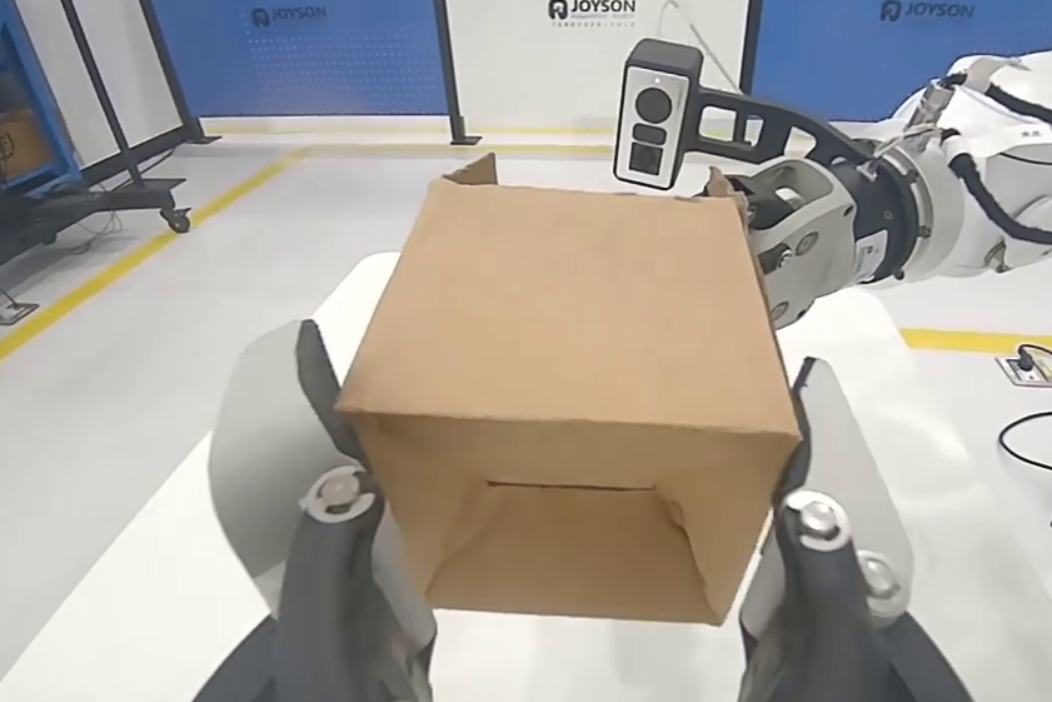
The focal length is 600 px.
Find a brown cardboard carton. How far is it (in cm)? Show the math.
Location: (564, 394)
Endpoints: (353, 364), (798, 439)
Span in pixels = sqrt((798 - 353)**2 + (439 - 364)**2) = 451 px
True span ~ 8.0 cm
Depth = focal length * true span / span in pixels = 600 * 8.0 / 451 = 10.6 cm
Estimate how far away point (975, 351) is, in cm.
160.3
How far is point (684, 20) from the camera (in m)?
2.645
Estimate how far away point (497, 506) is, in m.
0.134
